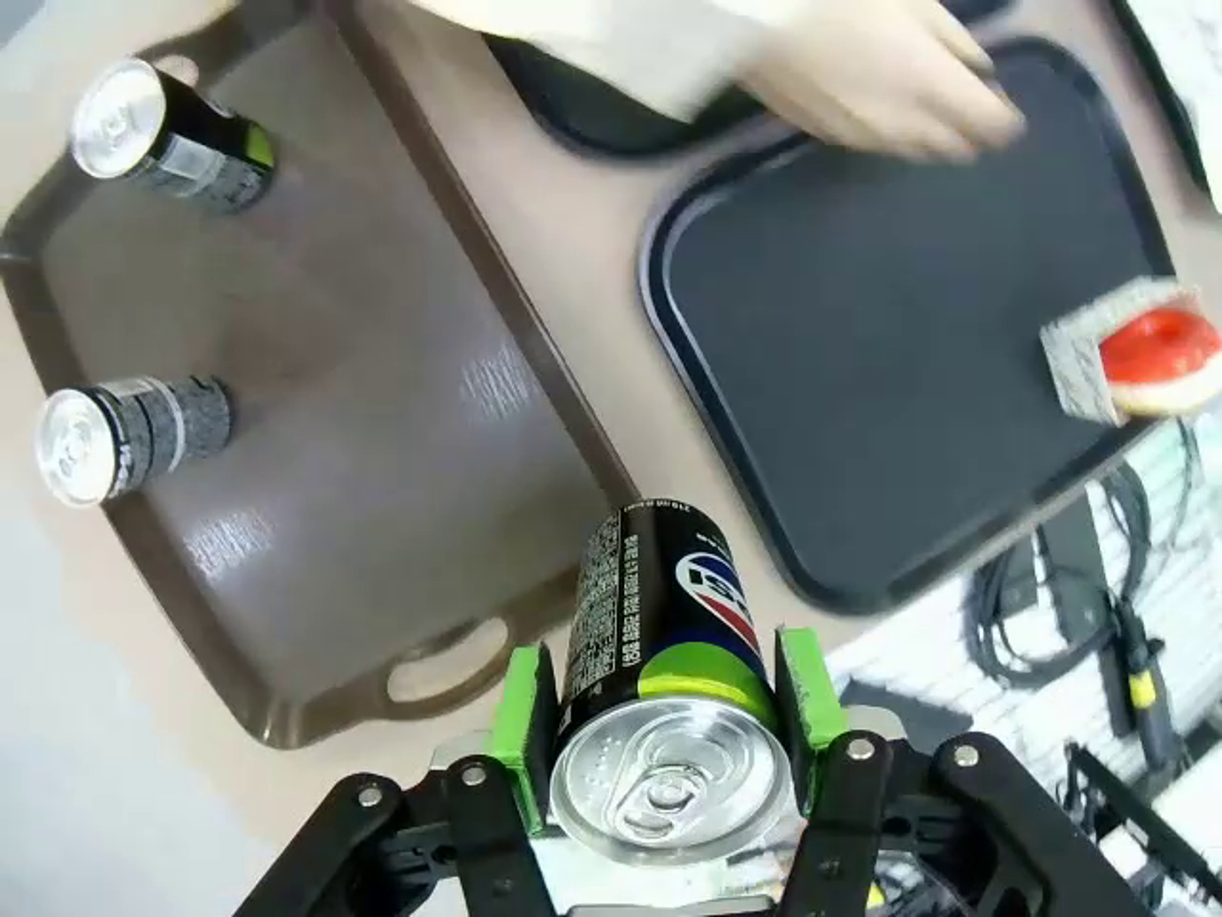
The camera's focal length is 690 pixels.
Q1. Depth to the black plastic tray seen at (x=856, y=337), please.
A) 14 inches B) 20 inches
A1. A

